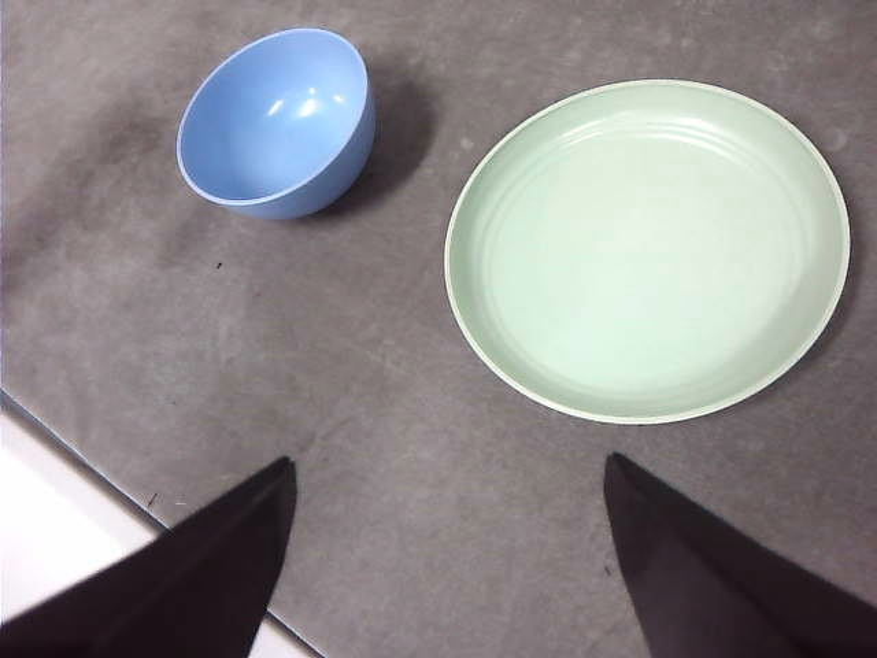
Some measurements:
In the photo, the plate located at (x=647, y=248) is found to the right of the gripper.
In the photo, the bowl located at (x=277, y=124) is found to the left of the gripper.
The range from the camera to the plate located at (x=647, y=248) is 0.34 metres.
Looking down the gripper's axis, the fingertips are behind the bowl located at (x=277, y=124) by 0.36 metres.
In my own camera frame, to point at the bowl located at (x=277, y=124) I have to go up.
